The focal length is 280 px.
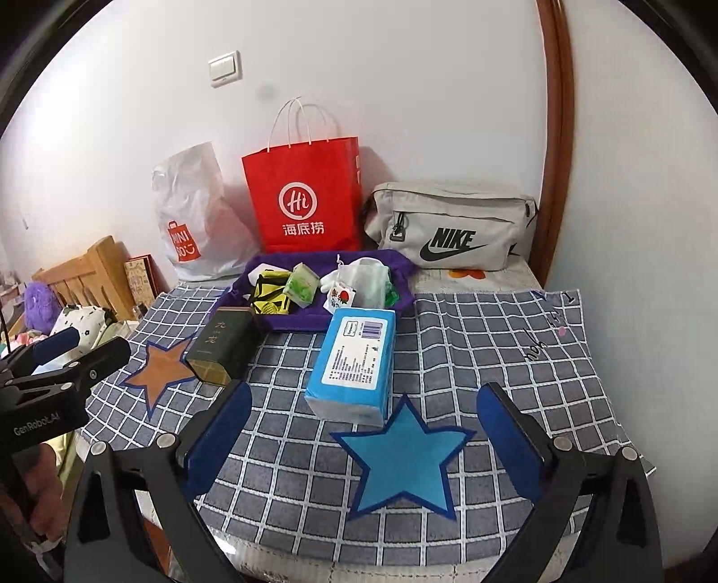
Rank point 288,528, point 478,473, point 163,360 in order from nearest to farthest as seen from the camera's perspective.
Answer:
point 288,528 → point 478,473 → point 163,360

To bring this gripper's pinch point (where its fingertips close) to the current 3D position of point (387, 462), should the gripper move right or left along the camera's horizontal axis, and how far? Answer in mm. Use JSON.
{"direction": "right", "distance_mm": 24}

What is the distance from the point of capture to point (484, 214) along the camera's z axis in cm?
51.5

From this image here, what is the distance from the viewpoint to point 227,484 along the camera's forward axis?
0.25m

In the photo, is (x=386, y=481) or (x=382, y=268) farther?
(x=382, y=268)

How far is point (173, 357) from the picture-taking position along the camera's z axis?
0.42 metres

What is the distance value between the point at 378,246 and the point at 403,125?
0.30 metres

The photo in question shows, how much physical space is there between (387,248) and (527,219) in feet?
1.14

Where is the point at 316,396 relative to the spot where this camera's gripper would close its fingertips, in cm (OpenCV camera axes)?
(-5.6, 6.7, 16.9)

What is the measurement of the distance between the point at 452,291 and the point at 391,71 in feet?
1.67

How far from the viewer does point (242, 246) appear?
0.59 m

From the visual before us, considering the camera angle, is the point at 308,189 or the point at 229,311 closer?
the point at 229,311

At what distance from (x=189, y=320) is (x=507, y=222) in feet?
2.32

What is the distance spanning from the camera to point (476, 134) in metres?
0.52

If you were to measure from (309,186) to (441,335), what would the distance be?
0.38 meters

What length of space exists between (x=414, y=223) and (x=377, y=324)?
266 mm

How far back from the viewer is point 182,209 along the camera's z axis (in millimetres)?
469

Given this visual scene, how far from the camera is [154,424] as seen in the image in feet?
1.00

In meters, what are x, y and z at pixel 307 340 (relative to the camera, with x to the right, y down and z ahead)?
(-0.094, 0.058, 0.443)

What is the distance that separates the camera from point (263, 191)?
53.1cm

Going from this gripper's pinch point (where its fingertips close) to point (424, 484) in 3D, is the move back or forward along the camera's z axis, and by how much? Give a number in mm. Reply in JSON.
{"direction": "forward", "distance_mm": 119}

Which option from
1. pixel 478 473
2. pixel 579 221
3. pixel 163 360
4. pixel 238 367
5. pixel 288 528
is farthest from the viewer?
pixel 579 221

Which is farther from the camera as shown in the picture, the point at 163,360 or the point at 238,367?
the point at 163,360

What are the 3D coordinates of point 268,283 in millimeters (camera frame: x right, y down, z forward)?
(-186, -41, 508)

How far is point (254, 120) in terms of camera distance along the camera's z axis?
525mm

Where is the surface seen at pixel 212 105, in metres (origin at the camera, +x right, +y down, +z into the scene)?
(-0.391, -0.513, 0.487)

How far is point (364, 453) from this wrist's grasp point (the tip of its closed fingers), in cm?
21.0
